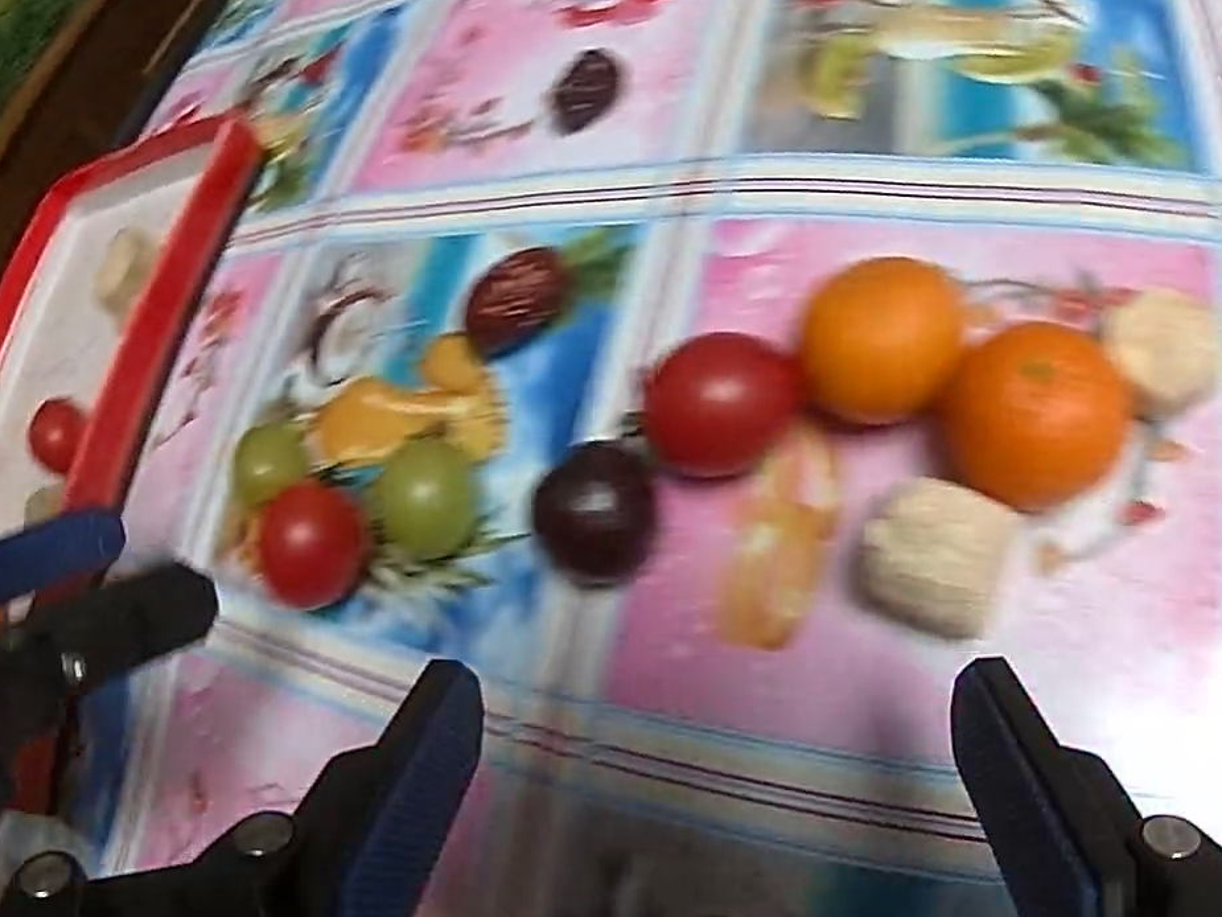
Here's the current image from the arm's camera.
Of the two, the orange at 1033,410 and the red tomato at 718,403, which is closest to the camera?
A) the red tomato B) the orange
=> B)
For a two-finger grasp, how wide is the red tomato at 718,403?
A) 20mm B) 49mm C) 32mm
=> C)
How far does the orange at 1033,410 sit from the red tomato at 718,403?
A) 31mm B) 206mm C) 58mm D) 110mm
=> C)
